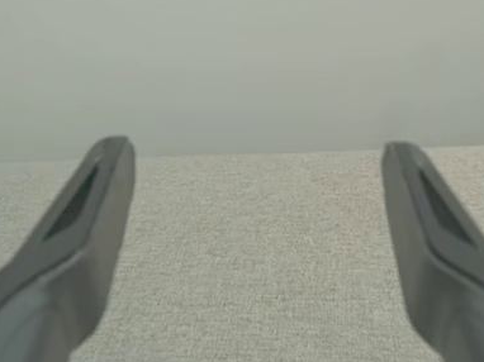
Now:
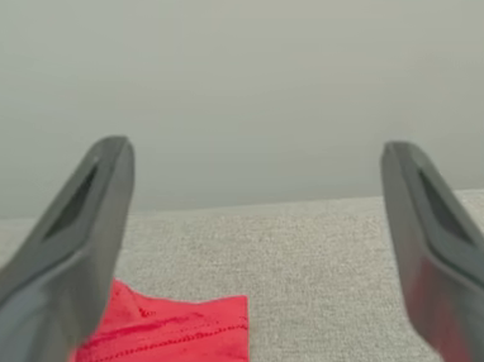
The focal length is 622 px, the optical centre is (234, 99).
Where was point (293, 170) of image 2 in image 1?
[392, 126]
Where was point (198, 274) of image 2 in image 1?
[321, 201]
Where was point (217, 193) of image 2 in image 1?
[318, 146]
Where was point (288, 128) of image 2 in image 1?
[389, 86]
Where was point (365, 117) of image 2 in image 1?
[465, 76]
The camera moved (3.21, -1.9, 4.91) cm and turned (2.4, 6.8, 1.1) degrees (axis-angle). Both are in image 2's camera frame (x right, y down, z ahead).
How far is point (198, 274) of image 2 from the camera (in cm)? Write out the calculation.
Match in image 1: (321, 201)
Lens distortion: small
Without the rotation = (321, 201) rotated by (-2.4, -6.8, -1.1) degrees = (249, 226)
Parallax in x = 249 − 198 = 51 px
Pixels from centre = 249 − 234 = 15 px
Depth = (focal length × move right − pixels from centre × move ahead) / parallax = (622 × 3.21 − 15 × 4.91) / 51 = (1996.62 − 73.65) / 51 = 1922.97 / 51 = 37.7 cm
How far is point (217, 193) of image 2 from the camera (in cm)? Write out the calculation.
Match in image 1: (318, 146)
Lens distortion: small
Without the rotation = (318, 146) rotated by (-2.4, -6.8, -1.1) degrees = (245, 171)
Parallax in x = 245 − 217 = 28 px
Pixels from centre = 245 − 234 = 11 px
Depth = (focal length × move right − pixels from centre × move ahead) / parallax = (622 × 3.21 − 11 × 4.91) / 28 = (1996.62 − 54.01) / 28 = 1942.61 / 28 = 69.4 cm
